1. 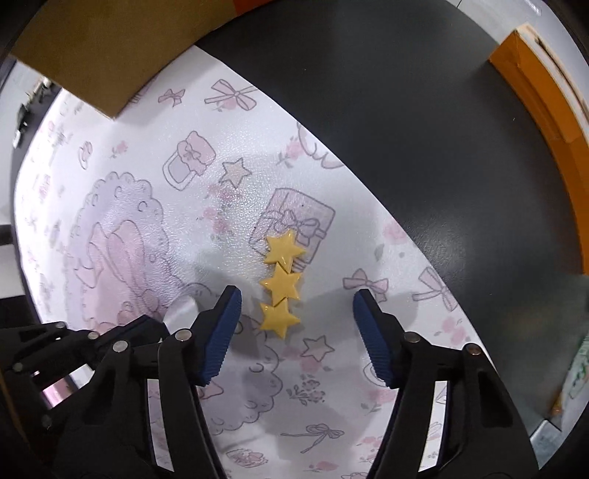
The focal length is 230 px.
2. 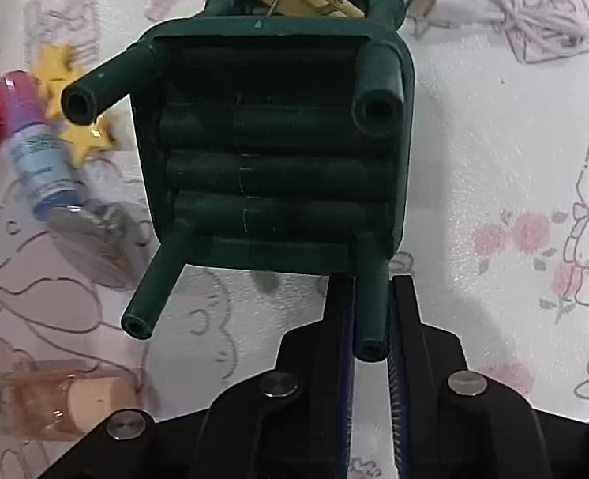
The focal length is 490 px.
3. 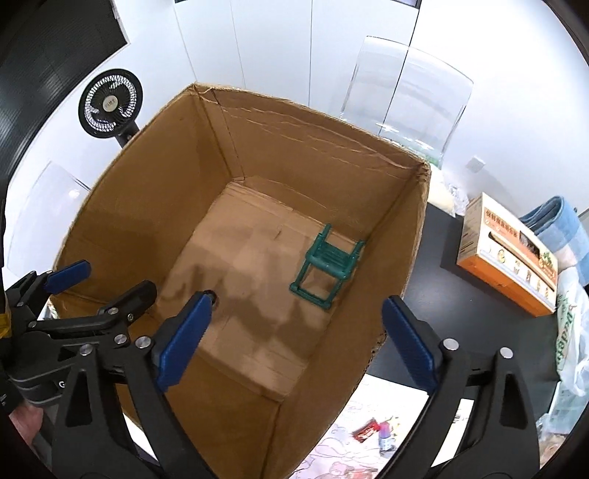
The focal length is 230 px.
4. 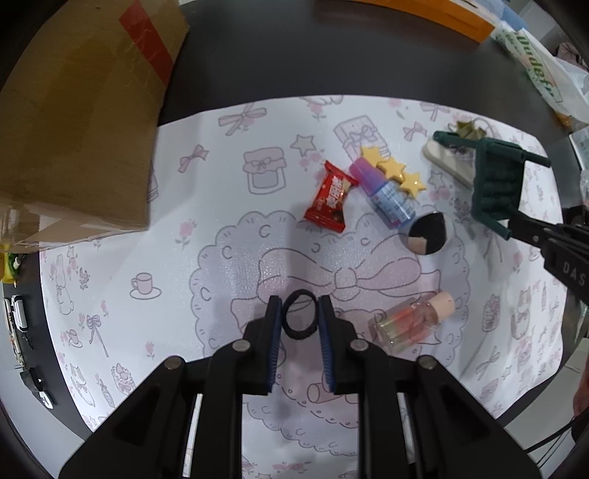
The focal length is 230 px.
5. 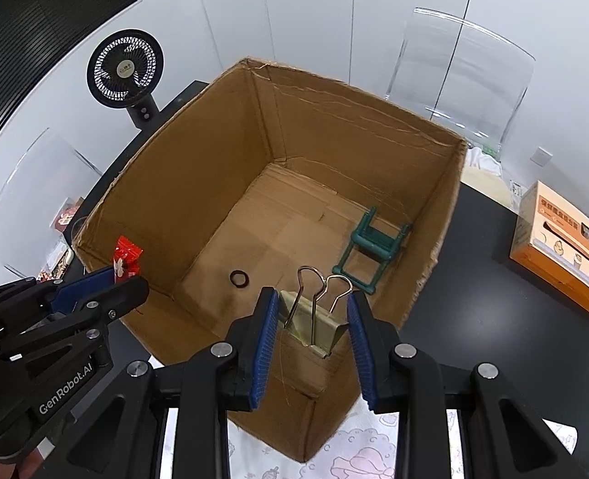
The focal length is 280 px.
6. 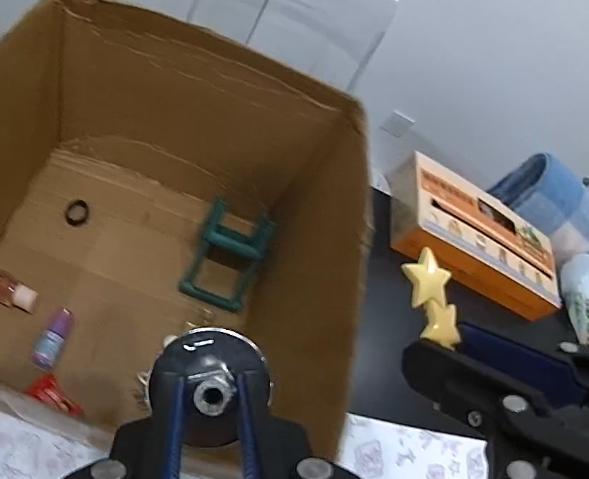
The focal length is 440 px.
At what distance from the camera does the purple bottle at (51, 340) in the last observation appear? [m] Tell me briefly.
0.333m, roughly.
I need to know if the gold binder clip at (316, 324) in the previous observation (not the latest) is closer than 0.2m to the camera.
yes
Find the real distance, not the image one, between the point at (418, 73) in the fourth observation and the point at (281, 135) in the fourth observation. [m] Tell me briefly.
My estimate is 0.211m.
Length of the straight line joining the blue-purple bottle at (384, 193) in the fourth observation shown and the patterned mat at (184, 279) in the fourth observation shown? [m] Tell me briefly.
They're about 0.183m apart.
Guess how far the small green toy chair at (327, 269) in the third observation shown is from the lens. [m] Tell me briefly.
That's 0.287m.
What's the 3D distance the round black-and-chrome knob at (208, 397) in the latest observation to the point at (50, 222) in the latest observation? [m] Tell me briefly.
Somewhere around 0.364m.
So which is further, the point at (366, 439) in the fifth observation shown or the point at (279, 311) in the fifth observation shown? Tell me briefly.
The point at (366, 439) in the fifth observation shown, by depth.
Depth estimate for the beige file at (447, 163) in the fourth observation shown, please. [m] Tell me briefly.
It's about 0.185m away.
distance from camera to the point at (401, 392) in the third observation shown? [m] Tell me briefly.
The depth is 0.275m.
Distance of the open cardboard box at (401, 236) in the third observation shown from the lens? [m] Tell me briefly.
Depth: 0.164m.
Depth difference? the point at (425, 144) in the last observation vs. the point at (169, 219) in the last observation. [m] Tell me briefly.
It's 1.071m deeper.
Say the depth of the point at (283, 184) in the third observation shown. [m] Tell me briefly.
About 0.340m.
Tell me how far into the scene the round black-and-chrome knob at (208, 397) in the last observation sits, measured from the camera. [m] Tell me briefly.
Estimated at 0.117m.
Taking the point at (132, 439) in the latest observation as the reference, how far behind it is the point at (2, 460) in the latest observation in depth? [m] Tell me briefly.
It's 0.200m deeper.
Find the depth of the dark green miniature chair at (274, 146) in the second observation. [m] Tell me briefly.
It's 0.114m away.
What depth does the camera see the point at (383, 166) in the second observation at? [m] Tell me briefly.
The point at (383, 166) in the second observation sits about 0.113m away.
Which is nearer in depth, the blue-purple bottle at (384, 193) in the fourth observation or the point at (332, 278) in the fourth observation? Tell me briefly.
The blue-purple bottle at (384, 193) in the fourth observation is nearer the lens.
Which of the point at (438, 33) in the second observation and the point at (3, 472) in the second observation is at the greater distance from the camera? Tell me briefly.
Farther: the point at (3, 472) in the second observation
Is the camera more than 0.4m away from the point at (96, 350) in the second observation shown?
no
